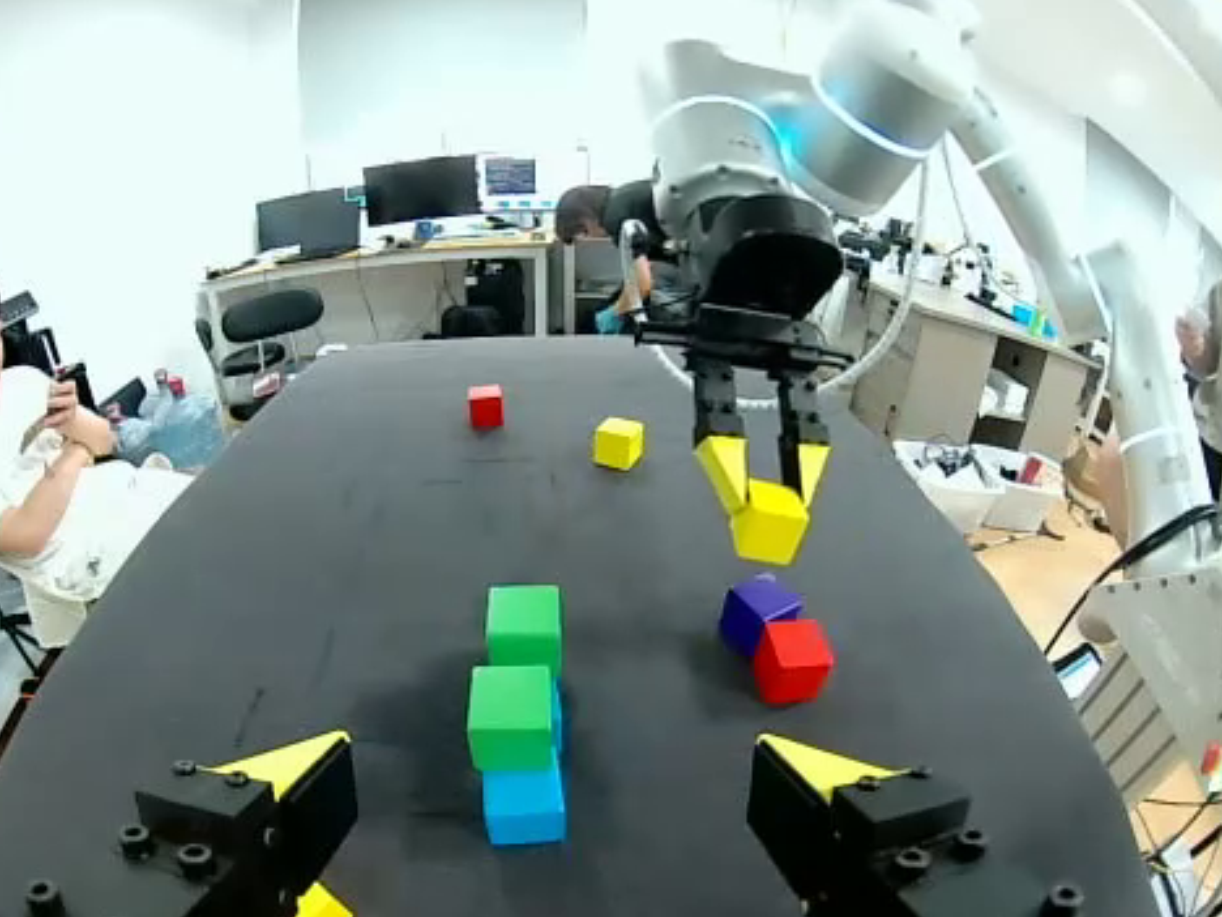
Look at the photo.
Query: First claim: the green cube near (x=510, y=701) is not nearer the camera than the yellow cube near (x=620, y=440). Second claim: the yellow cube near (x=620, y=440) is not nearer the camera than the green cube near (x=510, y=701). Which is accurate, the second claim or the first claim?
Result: the second claim
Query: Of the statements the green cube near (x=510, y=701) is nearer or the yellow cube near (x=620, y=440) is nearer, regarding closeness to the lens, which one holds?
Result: the green cube is nearer
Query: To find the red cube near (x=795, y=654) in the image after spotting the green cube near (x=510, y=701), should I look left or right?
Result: right
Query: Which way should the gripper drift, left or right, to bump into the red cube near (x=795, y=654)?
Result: right
